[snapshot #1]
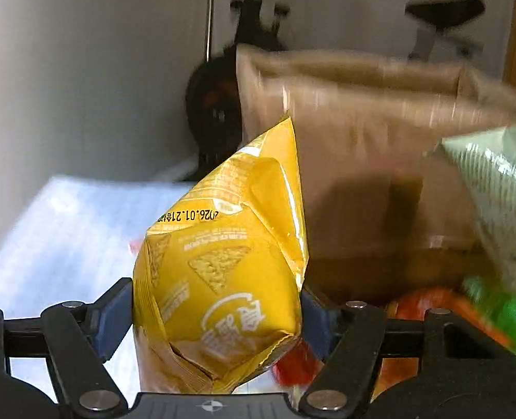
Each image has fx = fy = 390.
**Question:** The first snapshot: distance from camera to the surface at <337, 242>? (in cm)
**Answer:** Roughly 30.4 cm from the viewpoint.

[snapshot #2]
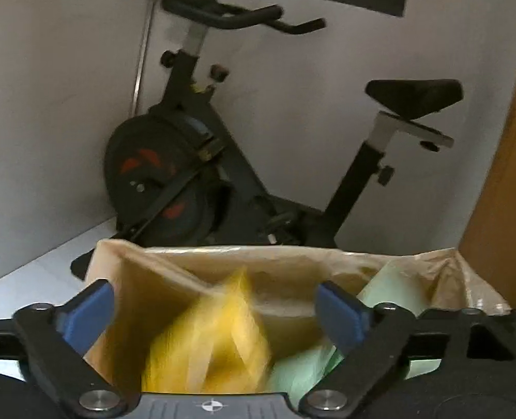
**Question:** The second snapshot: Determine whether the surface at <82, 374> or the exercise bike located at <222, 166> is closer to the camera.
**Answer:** The surface at <82, 374> is closer to the camera.

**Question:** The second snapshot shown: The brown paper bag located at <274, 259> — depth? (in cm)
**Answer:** Depth: 26.9 cm.

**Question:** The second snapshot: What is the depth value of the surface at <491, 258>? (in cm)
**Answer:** 55.7 cm, roughly.

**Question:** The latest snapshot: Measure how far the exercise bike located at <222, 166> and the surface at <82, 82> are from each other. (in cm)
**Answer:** Around 56.2 cm.

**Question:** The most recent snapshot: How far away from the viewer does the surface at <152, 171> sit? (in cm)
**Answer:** Approximately 119.4 cm.

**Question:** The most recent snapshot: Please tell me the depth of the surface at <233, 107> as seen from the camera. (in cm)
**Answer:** Roughly 130.0 cm.

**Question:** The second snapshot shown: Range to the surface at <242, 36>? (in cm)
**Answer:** That's 119.4 cm.

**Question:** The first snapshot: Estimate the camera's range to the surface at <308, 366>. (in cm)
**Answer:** I'd say 30.6 cm.

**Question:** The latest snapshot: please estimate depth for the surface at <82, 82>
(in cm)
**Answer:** That's 113.8 cm.

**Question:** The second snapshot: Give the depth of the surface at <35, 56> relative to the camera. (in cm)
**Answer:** Around 93.7 cm.

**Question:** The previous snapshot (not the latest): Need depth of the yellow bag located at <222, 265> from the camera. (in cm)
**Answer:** Roughly 11.9 cm.

